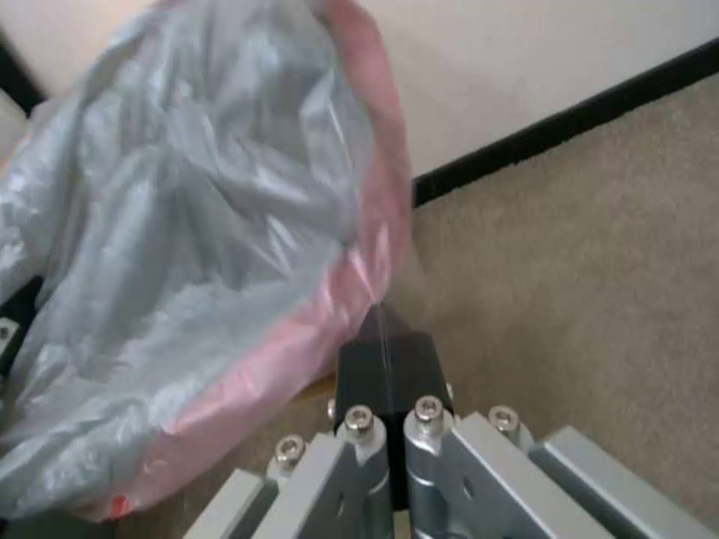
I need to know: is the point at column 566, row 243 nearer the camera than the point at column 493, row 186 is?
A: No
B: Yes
B
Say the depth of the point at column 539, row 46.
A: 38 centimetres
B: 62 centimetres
B
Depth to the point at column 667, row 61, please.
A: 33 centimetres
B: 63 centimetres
B
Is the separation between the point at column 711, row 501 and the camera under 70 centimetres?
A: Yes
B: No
A
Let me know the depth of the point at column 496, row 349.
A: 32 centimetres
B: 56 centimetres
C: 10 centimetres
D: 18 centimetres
B
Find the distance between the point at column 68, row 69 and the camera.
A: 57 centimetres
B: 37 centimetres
A
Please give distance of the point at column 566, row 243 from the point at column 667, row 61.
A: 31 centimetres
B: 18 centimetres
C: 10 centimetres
A
